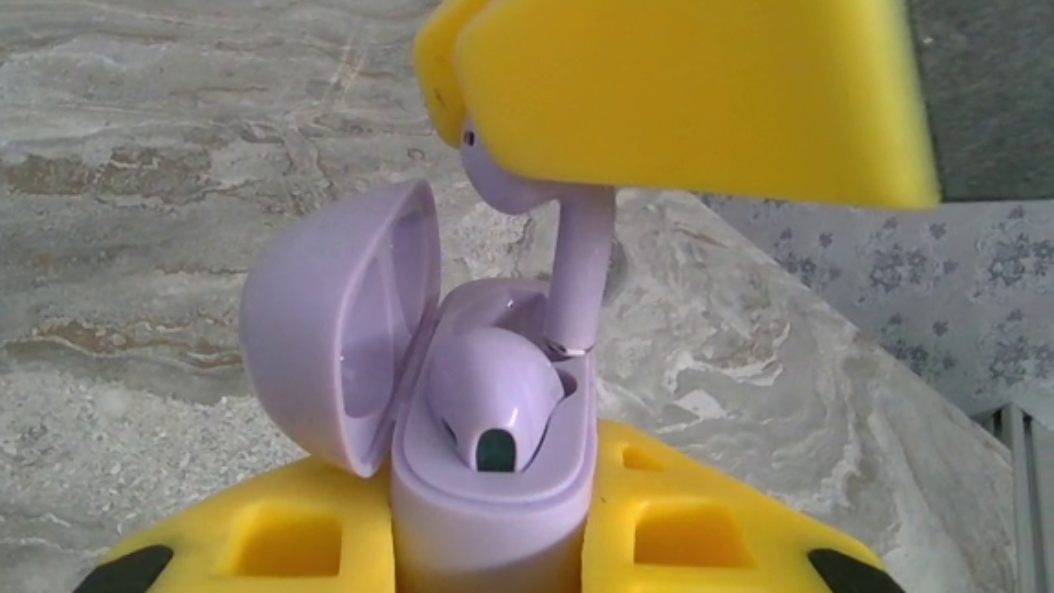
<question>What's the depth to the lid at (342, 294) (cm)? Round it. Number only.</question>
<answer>7</answer>
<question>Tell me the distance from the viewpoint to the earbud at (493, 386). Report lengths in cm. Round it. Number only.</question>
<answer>7</answer>
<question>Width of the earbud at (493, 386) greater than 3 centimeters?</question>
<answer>no</answer>
